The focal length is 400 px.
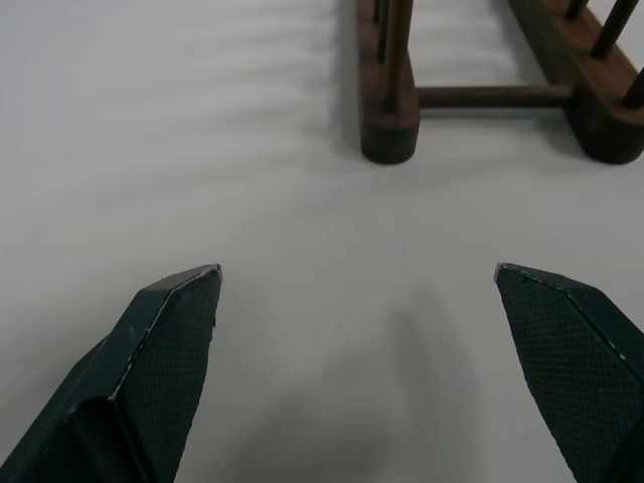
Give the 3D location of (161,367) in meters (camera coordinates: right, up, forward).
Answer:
(-0.027, -0.021, 0.067)

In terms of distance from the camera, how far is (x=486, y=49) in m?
0.216

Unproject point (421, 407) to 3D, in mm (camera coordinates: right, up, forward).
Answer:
(27, -44, 107)

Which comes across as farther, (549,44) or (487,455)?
(549,44)

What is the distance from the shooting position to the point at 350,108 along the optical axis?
0.185 metres

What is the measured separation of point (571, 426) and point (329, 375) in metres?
0.060

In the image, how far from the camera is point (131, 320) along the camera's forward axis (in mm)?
67

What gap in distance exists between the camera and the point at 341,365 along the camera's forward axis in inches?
4.51

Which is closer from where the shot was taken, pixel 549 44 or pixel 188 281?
pixel 188 281

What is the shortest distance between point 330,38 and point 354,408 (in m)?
0.198

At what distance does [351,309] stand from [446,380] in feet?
0.111

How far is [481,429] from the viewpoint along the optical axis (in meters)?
0.101

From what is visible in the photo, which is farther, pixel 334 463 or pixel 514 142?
pixel 514 142

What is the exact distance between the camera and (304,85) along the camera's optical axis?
19.6 cm

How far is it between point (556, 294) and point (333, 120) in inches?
5.05

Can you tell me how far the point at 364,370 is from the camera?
114 millimetres

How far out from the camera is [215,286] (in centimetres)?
9.7
